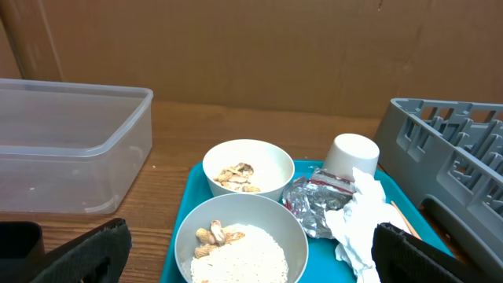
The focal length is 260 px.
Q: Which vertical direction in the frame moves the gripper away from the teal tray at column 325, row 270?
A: up
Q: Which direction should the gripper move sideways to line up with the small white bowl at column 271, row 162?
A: right
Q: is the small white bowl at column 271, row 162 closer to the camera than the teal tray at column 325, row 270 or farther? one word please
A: farther
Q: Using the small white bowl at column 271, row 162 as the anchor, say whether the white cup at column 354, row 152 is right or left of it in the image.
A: right
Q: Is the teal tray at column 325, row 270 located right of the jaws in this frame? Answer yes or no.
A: yes
